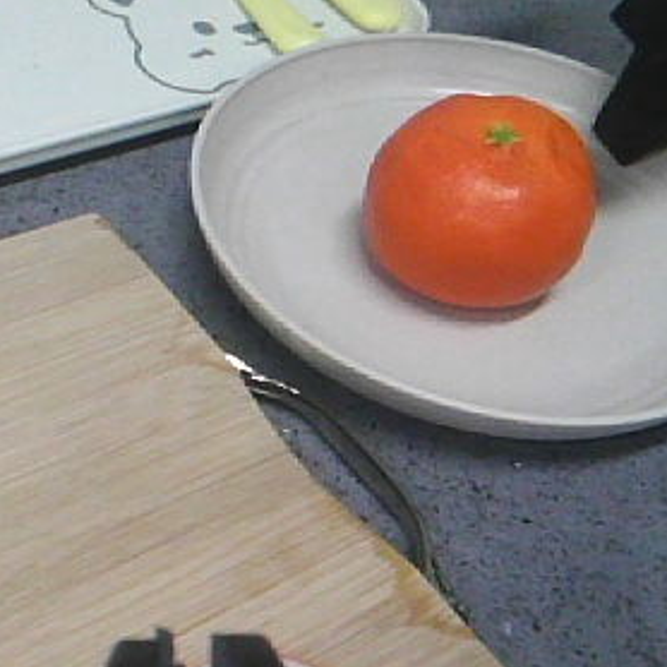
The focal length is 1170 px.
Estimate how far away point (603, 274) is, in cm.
41.4
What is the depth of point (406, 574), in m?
0.297
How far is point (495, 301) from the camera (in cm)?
37.7
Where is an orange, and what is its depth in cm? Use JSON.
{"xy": [483, 183], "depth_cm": 35.7}
